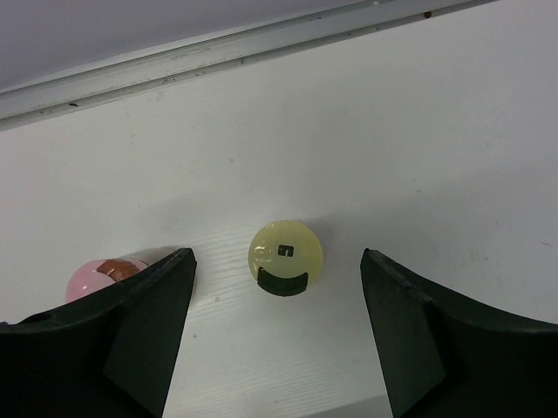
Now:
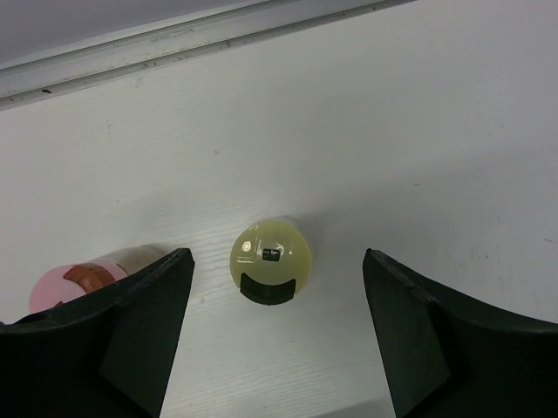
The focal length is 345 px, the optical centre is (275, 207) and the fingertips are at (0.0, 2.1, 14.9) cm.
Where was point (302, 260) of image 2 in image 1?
[314, 256]
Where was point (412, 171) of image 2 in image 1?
[415, 180]
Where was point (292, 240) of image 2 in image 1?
[305, 237]
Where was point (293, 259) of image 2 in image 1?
[306, 254]
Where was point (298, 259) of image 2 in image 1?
[310, 254]
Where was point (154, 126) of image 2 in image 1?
[174, 137]
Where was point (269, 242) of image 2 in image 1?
[284, 239]
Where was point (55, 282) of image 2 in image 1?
[90, 275]
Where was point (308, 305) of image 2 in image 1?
[317, 303]
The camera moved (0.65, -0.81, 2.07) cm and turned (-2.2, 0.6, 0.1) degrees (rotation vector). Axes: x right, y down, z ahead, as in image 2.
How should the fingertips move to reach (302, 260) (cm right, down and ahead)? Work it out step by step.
Match in image 1: (314, 256)
Lens distortion: small
Corrected for the turn = (314, 256) rotated by (2.2, -0.6, -0.1) degrees = (310, 242)
Disparity in y = 242 − 260 = -18 px
Pixels from centre = 242 − 207 = 35 px
Depth = (focal length × move down − pixels from centre × move ahead) / disparity = (345 × (-0.81) − 35 × 2.07) / (-18) = (-279.45 − 72.45) / (-18) = -351.9 / (-18) = 19.5 cm
Right of the camera = (x − centre x) × depth / focal length = (302 − 275) × 19.5 / 345 = 1.5 cm
Down from the camera = (y − centre y) × depth / focal length = (260 − 207) × 19.5 / 345 = 3.0 cm
From the fingertips = (right, down, depth) − fingertips = (1.5, 3.0, 19.5) − (0.0, 2.1, 14.9) = (1.5, 0.9, 4.6) cm
Is that point where the fingertips would close? no
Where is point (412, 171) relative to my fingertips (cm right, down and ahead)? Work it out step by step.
Match in image 1: (415, 180)
Lens distortion: small
Corrected for the turn = (415, 180) rotated by (2.2, -0.6, -0.1) degrees = (411, 167)
Disparity in y = 167 − 171 = -4 px, too small to triangulate
Depth by eye ≈ 30.3 cm
Right of the camera = (x − centre x) × depth / focal length = (412 − 275) × 30.3 / 345 = 12.0 cm
Down from the camera = (y − centre y) × depth / focal length = (171 − 207) × 30.3 / 345 = -3.2 cm
From the fingertips = (right, down, depth) − fingertips = (12.0, -3.2, 30.3) − (0.0, 2.1, 14.9) = (12.0, -5.3, 15.4) cm
Is that point where the fingertips would close? no
